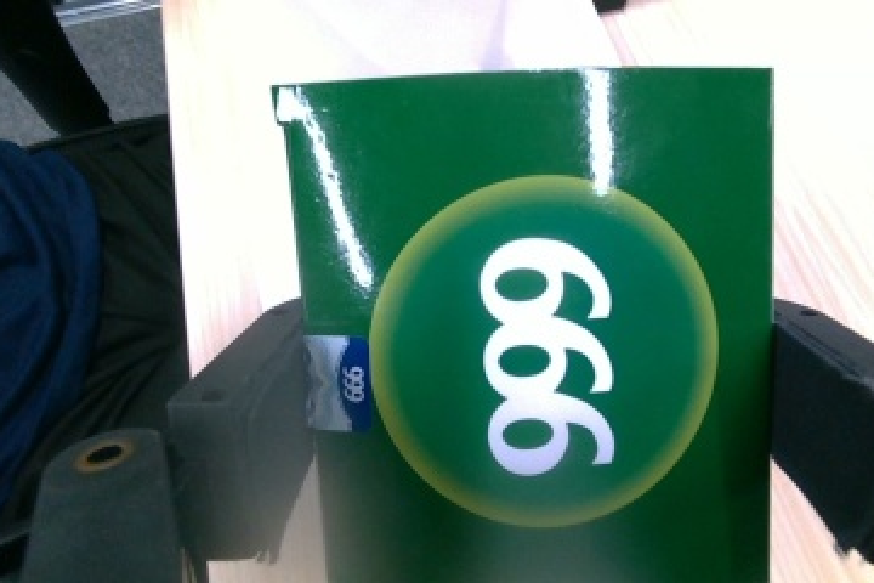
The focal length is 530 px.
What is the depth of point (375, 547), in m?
0.087
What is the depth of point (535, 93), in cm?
7.7
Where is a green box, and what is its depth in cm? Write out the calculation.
Position in the image: (532, 207)
Opposite edges: (306, 326), (769, 323)
Apparent span = √((769 - 306)² + (326 - 323)²) = 463 px
Physical span ≈ 7.4 cm
Distance = focal length × physical span / apparent span = 530 × 7.4 / 463 = 8.5 cm
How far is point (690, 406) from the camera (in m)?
0.083
